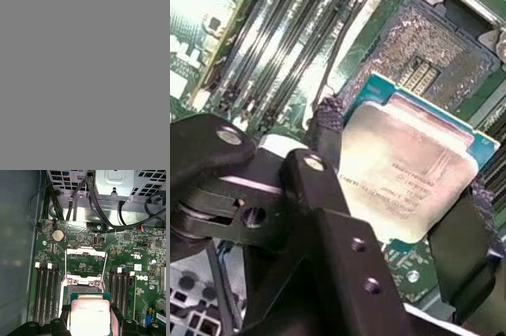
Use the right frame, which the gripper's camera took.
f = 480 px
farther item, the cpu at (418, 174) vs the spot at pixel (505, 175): The spot at pixel (505, 175)
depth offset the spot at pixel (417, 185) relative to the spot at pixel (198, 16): -0.07 m
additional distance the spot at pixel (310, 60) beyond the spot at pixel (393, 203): 0.07 m
